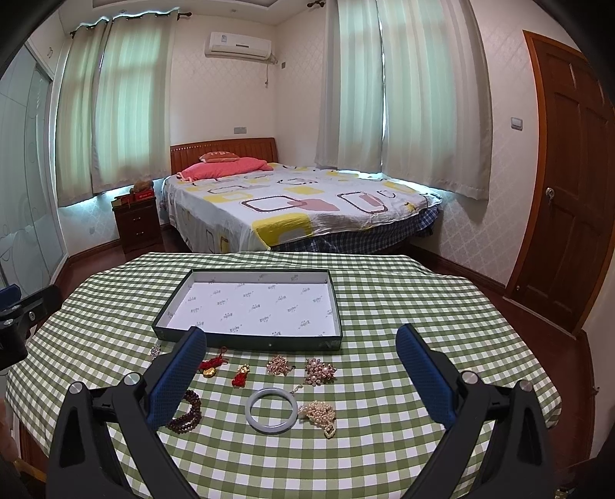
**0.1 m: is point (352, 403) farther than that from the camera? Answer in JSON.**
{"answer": true}

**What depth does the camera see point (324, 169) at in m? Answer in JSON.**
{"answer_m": 2.25}

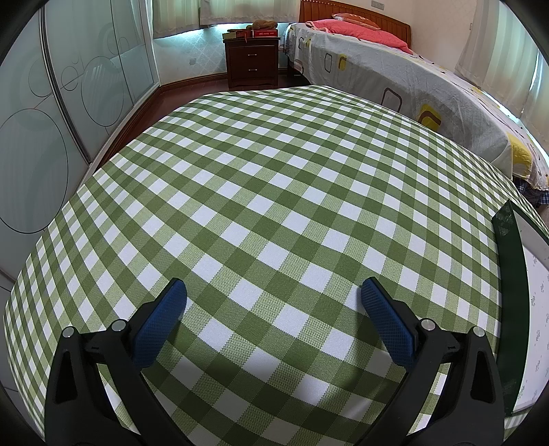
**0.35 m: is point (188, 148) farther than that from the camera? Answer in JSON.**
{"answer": false}

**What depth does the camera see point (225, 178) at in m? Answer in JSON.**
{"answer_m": 0.16}

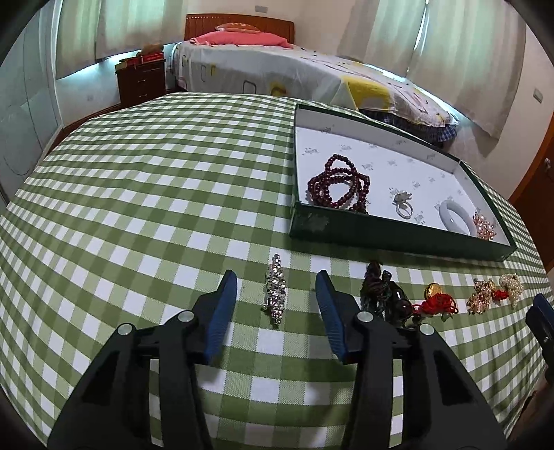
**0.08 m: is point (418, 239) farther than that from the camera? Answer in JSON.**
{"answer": true}

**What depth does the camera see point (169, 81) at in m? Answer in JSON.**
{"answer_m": 1.61}

